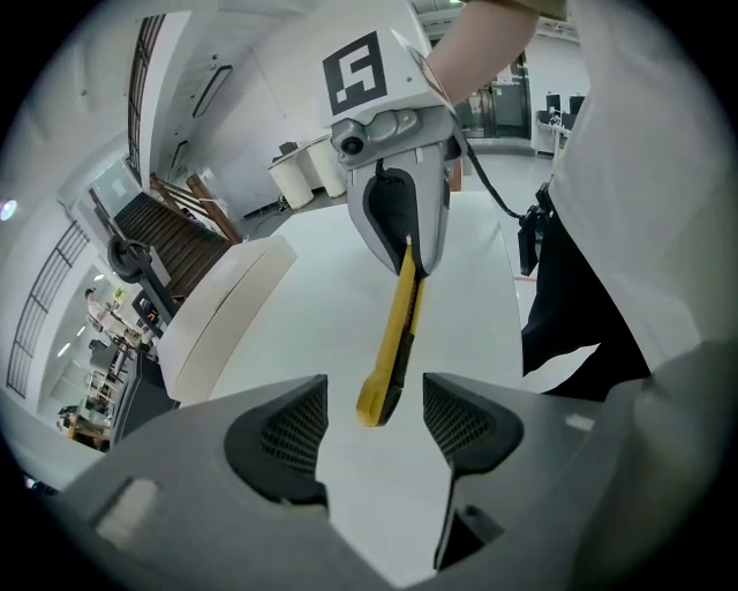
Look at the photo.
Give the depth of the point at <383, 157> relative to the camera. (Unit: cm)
About 12 cm

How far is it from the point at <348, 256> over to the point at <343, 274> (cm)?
About 4 cm

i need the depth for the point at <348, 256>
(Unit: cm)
About 28 cm

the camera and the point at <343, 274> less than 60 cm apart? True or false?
True

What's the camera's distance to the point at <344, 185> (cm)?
About 204 cm

